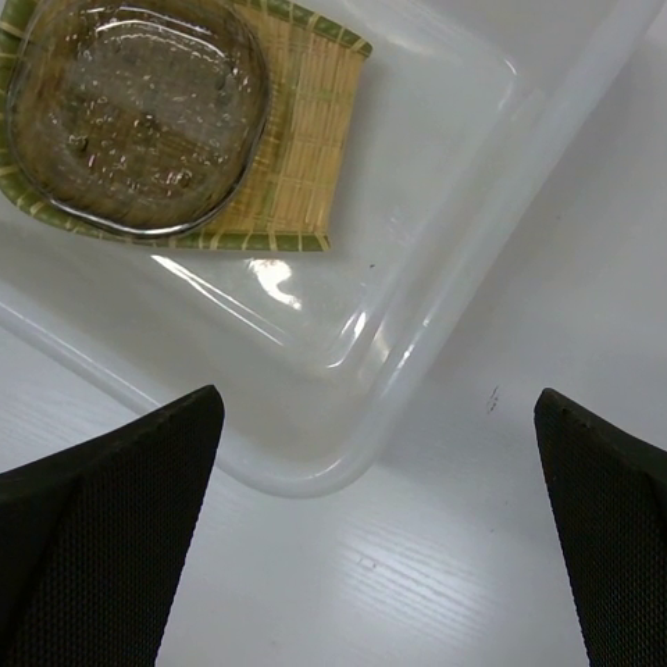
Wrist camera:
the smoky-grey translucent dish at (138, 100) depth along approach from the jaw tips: 23 centimeters
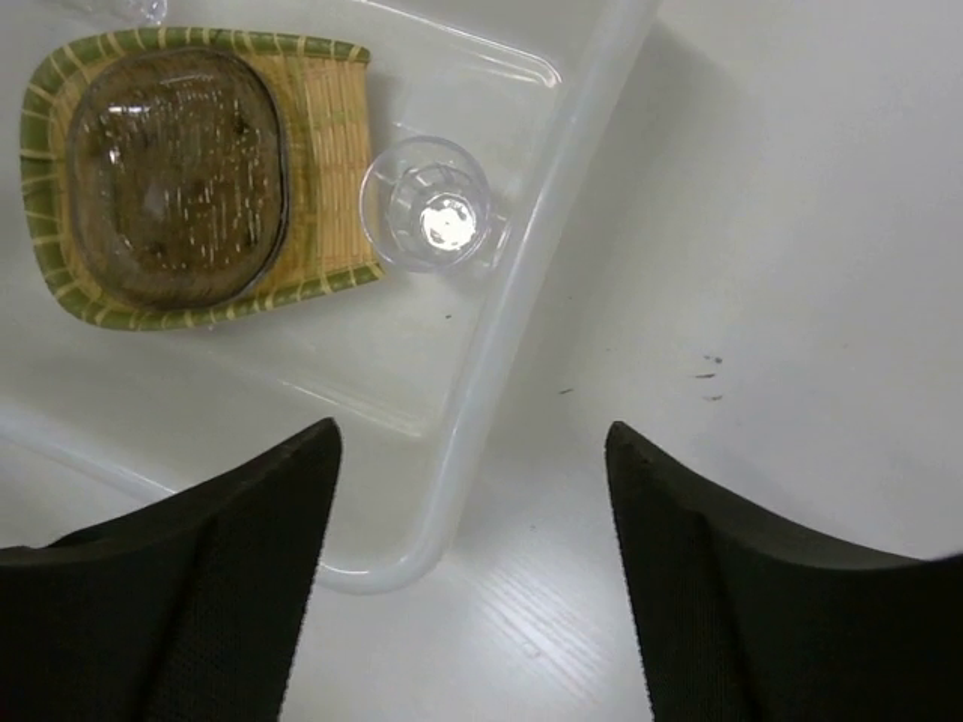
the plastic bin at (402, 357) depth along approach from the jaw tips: 15 centimeters
